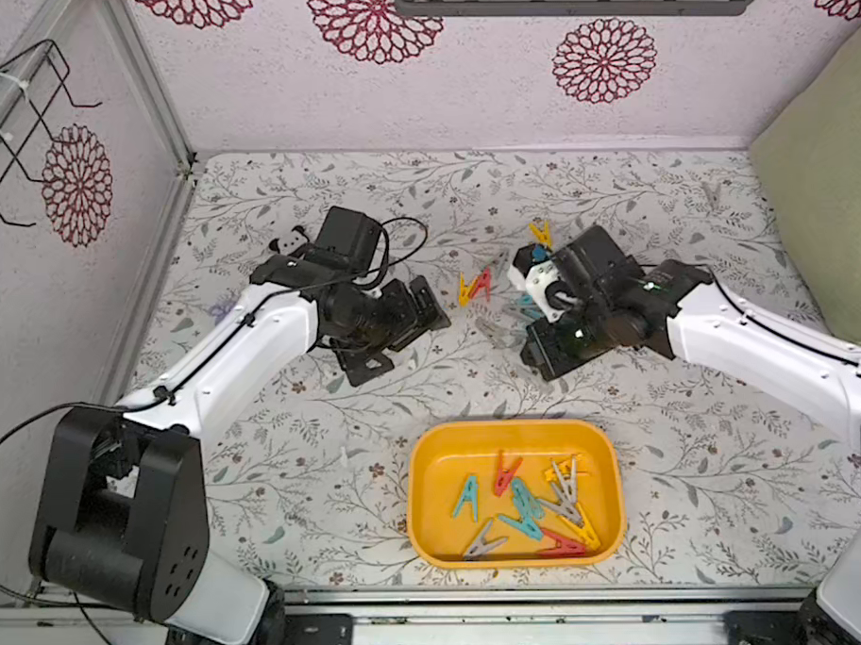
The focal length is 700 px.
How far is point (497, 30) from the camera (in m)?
1.10
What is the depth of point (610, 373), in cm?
97.4
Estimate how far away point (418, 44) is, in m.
1.12
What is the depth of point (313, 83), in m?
1.17
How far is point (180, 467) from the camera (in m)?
0.43
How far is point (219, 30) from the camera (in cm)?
109.3
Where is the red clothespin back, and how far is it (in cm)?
(507, 472), 87.3 cm
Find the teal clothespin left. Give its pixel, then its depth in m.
(470, 491), 0.854 m
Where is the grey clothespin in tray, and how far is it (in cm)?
(477, 548), 81.6 cm
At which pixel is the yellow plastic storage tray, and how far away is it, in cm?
(482, 494), 86.1 cm
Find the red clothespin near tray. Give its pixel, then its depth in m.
(562, 547), 0.818 m
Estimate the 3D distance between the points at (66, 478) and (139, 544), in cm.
6.5
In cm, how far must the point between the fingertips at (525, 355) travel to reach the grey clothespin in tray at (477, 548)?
22.7
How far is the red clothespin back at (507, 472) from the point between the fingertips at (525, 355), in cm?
15.0
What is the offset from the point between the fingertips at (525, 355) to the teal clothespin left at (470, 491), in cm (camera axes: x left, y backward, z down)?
6.7, 0.9, 16.4
